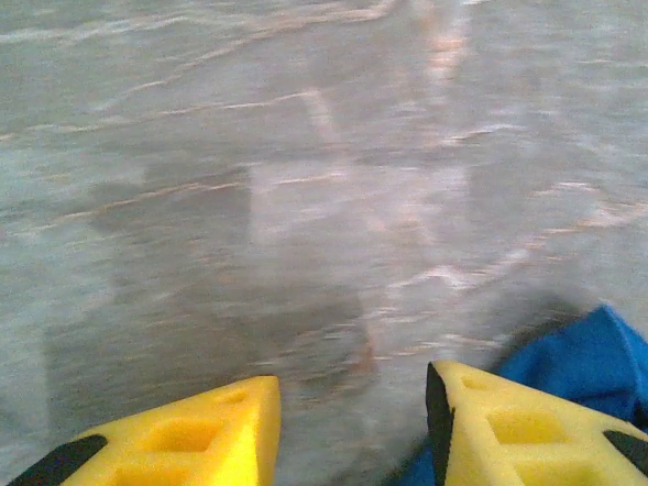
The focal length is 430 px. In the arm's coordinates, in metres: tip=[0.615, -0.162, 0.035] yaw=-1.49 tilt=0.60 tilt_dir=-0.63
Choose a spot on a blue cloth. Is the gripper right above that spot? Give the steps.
Blue cloth: pixel (595, 364)
Spot straight below the gripper: (332, 365)
Offset right in the image ≈ 0.067 m
Offset up in the image ≈ -0.003 m
Image right, in the arm's axes = (cos(yaw), sin(yaw)) = (cos(-1.49), sin(-1.49)) = (0.081, -0.997)
Image up, in the arm's axes = (-sin(yaw), cos(yaw)) = (0.997, 0.081)
Move = offset right × image right + offset up × image up = 0.067 × (0.081, -0.997) + (-0.003) × (0.997, 0.081) = (0.002, -0.067) m
New position = tip + move = (0.615, -0.162) + (0.002, -0.067) = (0.617, -0.229) m
Length of the move = √(0.002² + (-0.067)²) = 0.067 m
Lined up (within 0.02 m)? 0.067 ≥ 0.02, so no
